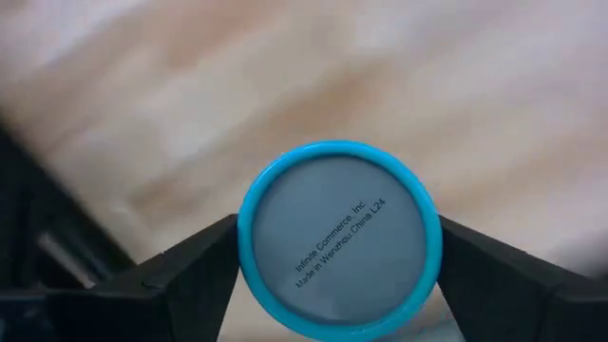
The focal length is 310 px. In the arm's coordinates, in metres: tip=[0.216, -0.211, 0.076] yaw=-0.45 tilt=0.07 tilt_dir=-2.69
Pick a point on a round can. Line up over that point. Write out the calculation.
Round can: at (339, 237)
Going straight down, the gripper lands at: (335, 227)
Gap right in the image ≈ 0.001 m
Gap up in the image ≈ 0.004 m
Image right, in the arm's axes = (cos(yaw), sin(yaw)) = (cos(-0.45), sin(-0.45)) = (0.900, -0.435)
Image up, in the arm's axes = (-sin(yaw), cos(yaw)) = (0.435, 0.900)
Move = gap right × image right + gap up × image up = 0.001 × (0.900, -0.435) + 0.004 × (0.435, 0.900) = (0.003, 0.003) m
Target = tip + move = (0.216, -0.211) + (0.003, 0.003) = (0.219, -0.208) m
Distance to move = √(0.003² + 0.003²) = 0.004 m
Lined up before the move (within 0.02 m)? 0.004 < 0.02, so yes
